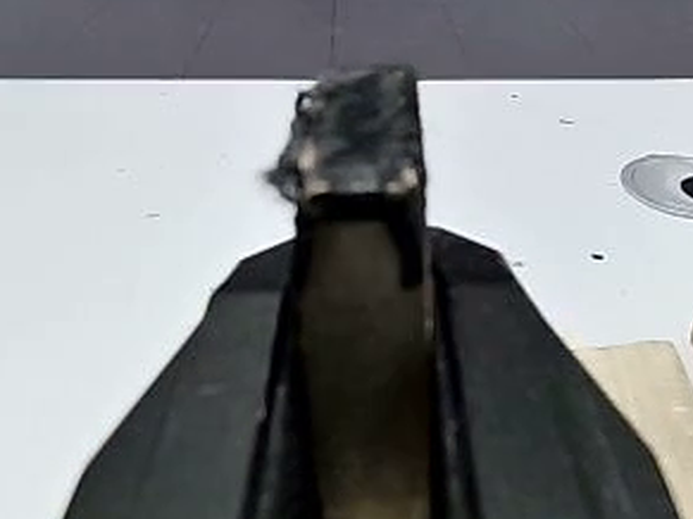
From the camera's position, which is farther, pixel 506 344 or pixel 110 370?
pixel 110 370

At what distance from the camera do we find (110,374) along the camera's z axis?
0.24 m

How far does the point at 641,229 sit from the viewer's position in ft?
0.98

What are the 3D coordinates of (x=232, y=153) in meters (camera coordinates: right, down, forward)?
(-0.056, -0.053, 0.360)

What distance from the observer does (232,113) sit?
1.313ft

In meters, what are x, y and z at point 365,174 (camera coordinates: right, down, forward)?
(0.002, -0.008, 0.066)

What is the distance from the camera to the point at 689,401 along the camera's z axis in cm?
19.5

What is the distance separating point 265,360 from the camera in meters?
0.07

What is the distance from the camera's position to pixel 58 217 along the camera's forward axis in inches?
12.49

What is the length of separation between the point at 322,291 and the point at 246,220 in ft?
0.82

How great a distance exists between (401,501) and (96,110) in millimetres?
370

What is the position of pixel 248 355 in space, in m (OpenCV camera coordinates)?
(-0.009, 0.009, 0.070)

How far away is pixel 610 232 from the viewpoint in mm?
298

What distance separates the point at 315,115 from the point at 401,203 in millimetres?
16

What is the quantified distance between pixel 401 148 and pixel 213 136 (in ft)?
1.05

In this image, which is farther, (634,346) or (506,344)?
(634,346)

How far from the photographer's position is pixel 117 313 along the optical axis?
26.5 centimetres

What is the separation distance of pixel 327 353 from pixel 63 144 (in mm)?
338

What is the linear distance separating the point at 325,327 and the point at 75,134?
34.7cm

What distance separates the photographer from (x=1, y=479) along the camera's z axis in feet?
0.68
